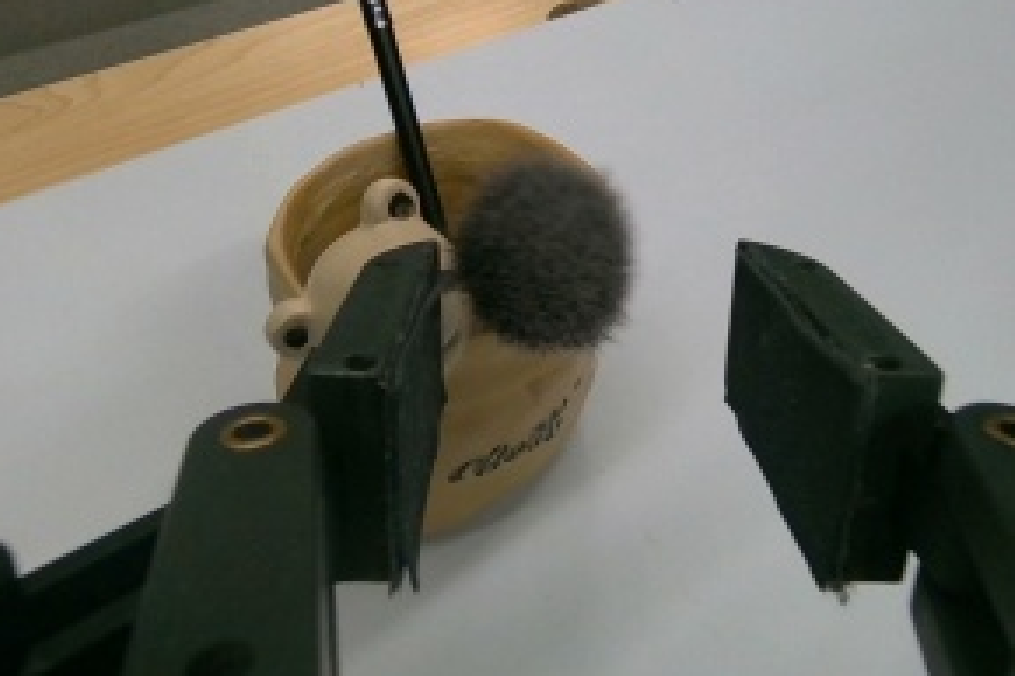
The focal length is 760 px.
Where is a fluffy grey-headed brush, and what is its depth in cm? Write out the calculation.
Location: (547, 232)
Edge pixels: (542, 159), (542, 348)
Size in the image = 348 - 159 = 189 px
True size ≈ 2.3 cm
Distance from the camera = focal length × true size / size in the image = 760 × 2.3 / 189 = 9.2 cm
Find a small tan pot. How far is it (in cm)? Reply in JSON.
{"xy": [516, 390], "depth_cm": 16.1}
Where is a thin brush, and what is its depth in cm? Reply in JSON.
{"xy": [397, 99], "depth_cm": 18.1}
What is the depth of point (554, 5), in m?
0.418
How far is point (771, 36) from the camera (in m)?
0.375
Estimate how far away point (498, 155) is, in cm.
19.1
